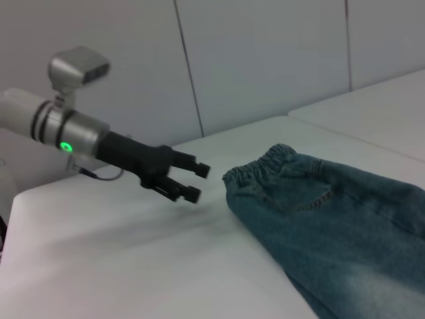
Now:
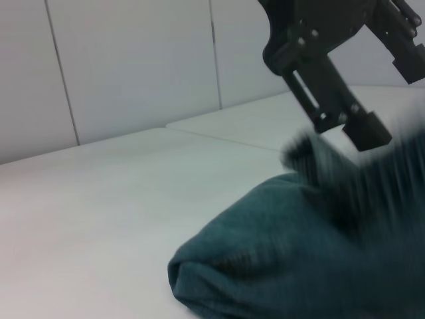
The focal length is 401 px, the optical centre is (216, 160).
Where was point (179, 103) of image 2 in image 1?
[304, 87]
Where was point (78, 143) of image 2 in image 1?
[202, 135]
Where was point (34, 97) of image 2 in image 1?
[163, 91]
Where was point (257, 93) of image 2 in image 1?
[396, 70]
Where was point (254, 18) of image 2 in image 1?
out of view
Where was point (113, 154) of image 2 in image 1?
[234, 150]
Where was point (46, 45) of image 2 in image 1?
[174, 40]
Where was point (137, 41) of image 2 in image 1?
[262, 26]
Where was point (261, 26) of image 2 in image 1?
out of view
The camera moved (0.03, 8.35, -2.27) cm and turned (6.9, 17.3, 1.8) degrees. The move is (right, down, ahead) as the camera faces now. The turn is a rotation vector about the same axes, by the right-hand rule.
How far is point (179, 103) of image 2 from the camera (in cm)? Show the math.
In image 1: (304, 87)
Lens distortion: small
Corrected for the turn = (304, 87) rotated by (-6.9, -17.3, -1.8) degrees = (179, 137)
Parallax in y = 137 - 103 = 34 px
Pixels from centre = 137 - 160 = -23 px
Depth = (focal length * move down - pixels from centre * move ahead) / parallax = (401 * 8.35 - (-23) * (-2.27)) / 34 = (3348.35 - 52.21) / 34 = 3296.14 / 34 = 96.9 cm
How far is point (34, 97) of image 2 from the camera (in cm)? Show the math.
In image 1: (163, 91)
Lens distortion: small
Corrected for the turn = (163, 91) rotated by (-6.9, -17.3, -1.8) degrees = (30, 140)
Parallax in y = 140 - 97 = 43 px
Pixels from centre = 140 - 160 = -20 px
Depth = (focal length * move down - pixels from centre * move ahead) / parallax = (401 * 8.35 - (-20) * (-2.27)) / 43 = (3348.35 - 45.4) / 43 = 3302.95 / 43 = 76.8 cm
